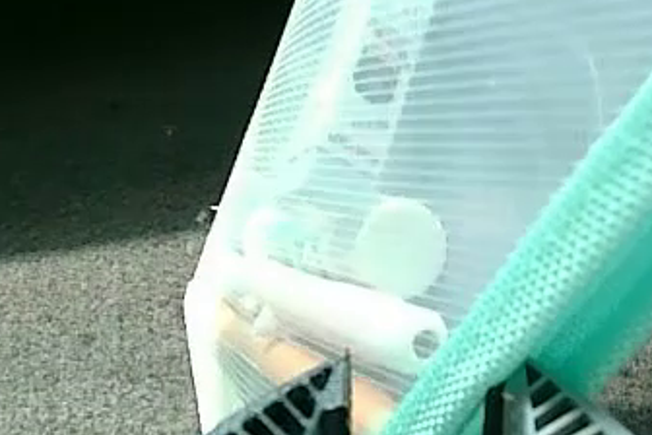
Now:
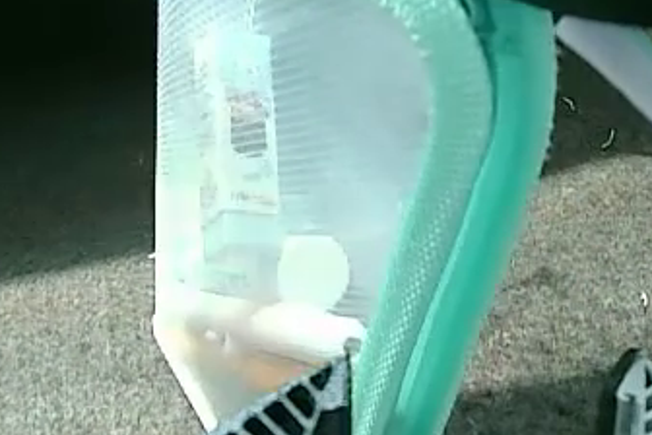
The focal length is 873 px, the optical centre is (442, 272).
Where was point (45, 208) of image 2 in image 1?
[56, 181]
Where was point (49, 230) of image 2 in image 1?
[58, 204]
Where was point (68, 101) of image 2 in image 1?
[92, 67]
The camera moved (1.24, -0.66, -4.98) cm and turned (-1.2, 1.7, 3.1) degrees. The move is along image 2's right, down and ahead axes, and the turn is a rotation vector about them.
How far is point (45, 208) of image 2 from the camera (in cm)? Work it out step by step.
In image 1: (56, 181)
Lens distortion: small
Without the rotation = (56, 181) rotated by (1.2, -1.7, -3.1) degrees = (19, 183)
Shift in x = 19 - 45 = -26 px
Pixels from centre = 19 - 442 = -423 px
Depth = (focal length * move right - pixels from centre * move ahead) / shift = (873 * 1.24 - (-423) * (-4.98)) / (-26) = (1082.52 - 2106.54) / (-26) = -1024.02 / (-26) = 39.4 cm
